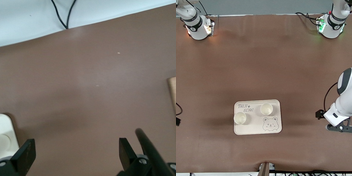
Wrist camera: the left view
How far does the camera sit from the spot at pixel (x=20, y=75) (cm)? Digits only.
47
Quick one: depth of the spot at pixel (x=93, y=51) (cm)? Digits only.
46
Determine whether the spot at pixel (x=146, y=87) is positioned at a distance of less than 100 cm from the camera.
Yep
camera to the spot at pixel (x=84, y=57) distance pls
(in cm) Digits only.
46
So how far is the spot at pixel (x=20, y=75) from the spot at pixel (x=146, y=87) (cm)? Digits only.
41
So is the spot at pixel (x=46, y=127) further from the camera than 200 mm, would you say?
Yep
